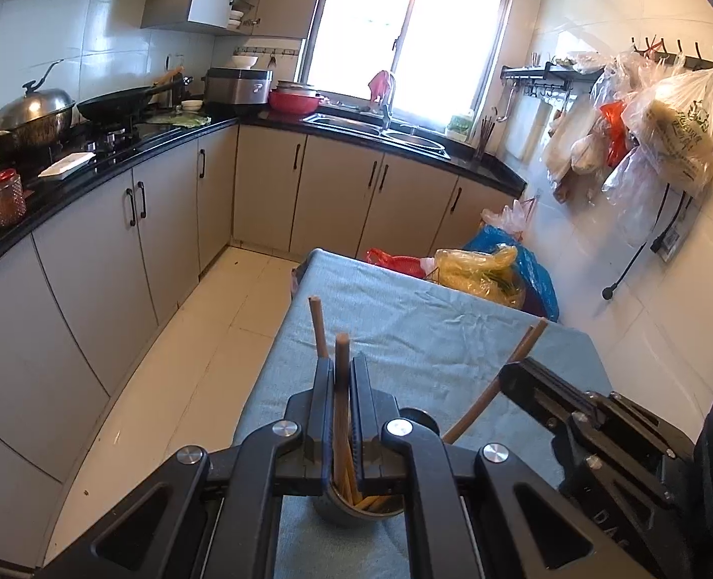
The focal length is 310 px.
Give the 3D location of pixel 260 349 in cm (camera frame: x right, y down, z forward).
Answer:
(-39.9, 25.2, 123.8)

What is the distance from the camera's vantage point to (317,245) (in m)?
1.684

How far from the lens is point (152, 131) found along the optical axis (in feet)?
2.809

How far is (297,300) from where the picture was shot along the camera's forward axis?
47.6cm

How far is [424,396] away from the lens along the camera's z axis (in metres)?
0.397

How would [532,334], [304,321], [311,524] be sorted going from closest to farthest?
1. [532,334]
2. [311,524]
3. [304,321]

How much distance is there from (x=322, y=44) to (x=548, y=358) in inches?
81.59

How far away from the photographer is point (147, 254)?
91.2cm

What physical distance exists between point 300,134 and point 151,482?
1.492 meters

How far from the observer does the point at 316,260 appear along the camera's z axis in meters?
0.568

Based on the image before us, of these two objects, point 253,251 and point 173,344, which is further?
point 253,251

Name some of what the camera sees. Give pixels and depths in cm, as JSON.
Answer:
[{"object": "chopstick", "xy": [342, 352], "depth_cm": 11.6}, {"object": "cup", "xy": [360, 508], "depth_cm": 18.5}]

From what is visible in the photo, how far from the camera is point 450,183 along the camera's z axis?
1.372 meters

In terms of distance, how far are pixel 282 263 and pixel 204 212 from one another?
0.576 metres

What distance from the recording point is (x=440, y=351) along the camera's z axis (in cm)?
47.2

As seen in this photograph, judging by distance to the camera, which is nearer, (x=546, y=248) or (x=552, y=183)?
(x=552, y=183)

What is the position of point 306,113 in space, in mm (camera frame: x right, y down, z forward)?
(-270, -973, 1501)

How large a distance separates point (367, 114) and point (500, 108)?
2.709 feet
